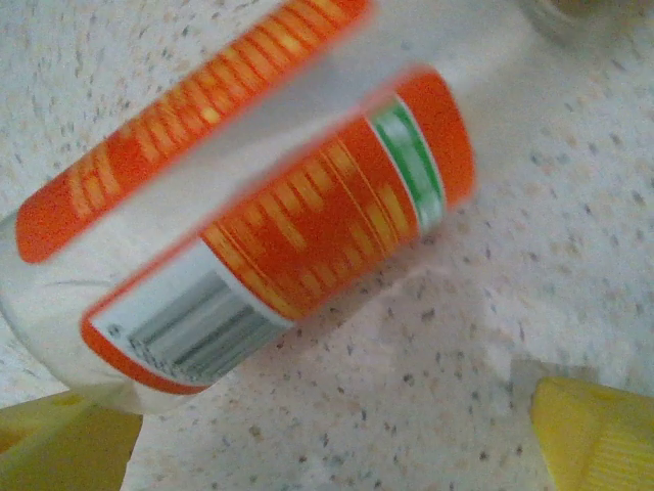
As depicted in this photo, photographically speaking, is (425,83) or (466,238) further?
(466,238)

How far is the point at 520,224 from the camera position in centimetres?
11.0

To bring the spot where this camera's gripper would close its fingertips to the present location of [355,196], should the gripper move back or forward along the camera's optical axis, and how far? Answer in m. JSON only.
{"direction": "back", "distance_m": 0.021}

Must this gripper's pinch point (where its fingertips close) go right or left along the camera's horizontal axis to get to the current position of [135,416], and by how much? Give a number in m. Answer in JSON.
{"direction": "left", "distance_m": 0.046}

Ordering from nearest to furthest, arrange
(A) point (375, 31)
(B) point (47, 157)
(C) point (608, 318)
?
(A) point (375, 31) → (C) point (608, 318) → (B) point (47, 157)

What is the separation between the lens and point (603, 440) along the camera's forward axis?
0.07m

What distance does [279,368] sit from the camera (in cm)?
11.9

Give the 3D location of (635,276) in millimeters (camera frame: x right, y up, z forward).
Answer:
(79, -7, 101)

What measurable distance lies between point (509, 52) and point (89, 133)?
0.479 ft

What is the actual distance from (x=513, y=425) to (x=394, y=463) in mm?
33

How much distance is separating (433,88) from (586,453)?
7.4 centimetres

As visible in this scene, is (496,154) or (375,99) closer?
(375,99)

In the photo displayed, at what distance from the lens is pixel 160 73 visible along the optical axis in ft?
0.48

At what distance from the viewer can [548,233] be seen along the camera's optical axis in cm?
10.8

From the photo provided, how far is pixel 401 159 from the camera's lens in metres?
0.07

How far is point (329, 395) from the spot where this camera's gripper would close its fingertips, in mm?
23

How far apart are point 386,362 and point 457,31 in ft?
0.27

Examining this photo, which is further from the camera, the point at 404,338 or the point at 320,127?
the point at 404,338

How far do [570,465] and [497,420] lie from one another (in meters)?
0.02

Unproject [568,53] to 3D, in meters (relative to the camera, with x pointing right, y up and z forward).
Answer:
(0.069, 0.056, 0.114)

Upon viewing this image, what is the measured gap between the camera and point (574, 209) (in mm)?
107

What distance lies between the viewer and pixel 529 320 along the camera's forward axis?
10.5 centimetres

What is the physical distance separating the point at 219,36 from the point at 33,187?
0.09m

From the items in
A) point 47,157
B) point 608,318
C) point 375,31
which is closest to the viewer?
point 375,31

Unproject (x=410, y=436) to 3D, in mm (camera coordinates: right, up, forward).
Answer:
(22, -51, 108)

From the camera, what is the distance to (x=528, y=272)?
0.11 m

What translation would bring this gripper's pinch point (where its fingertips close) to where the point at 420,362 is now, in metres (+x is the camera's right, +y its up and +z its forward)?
(0.024, 0.003, 0.017)
